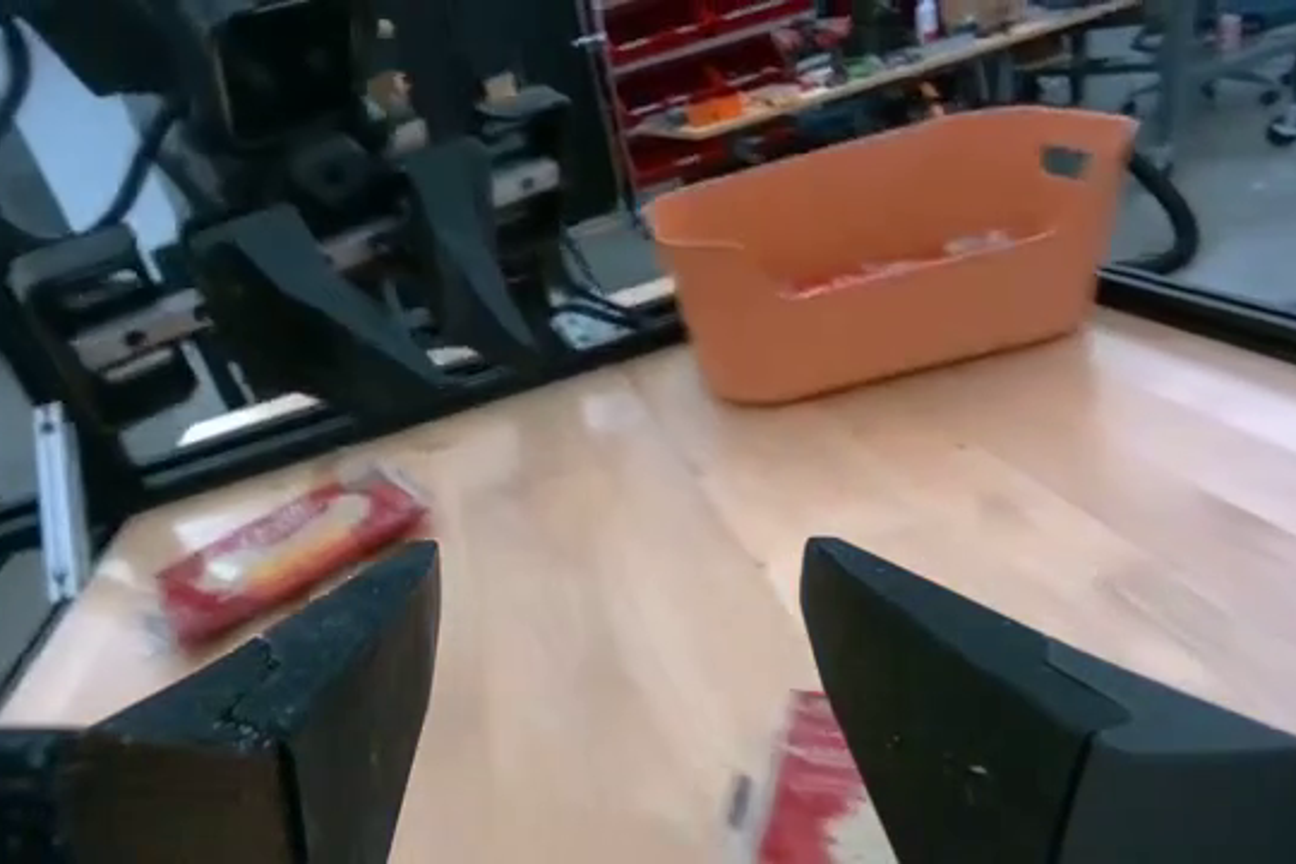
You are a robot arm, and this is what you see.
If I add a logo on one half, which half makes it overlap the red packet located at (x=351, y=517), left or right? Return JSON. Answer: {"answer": "left"}
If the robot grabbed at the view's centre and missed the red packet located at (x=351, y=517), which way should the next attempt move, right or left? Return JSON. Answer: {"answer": "left"}
